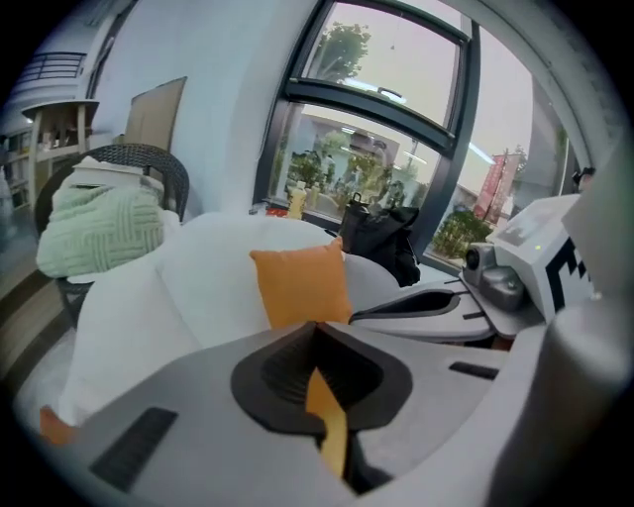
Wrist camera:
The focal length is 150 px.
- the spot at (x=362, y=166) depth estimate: 28.2 inches
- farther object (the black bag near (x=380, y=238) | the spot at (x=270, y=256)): The black bag near (x=380, y=238)
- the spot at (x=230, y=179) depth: 19.9 inches
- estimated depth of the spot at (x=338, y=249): 11.4 inches
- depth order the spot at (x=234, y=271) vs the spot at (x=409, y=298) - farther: The spot at (x=234, y=271)
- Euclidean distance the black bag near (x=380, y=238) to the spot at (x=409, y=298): 14.8 inches
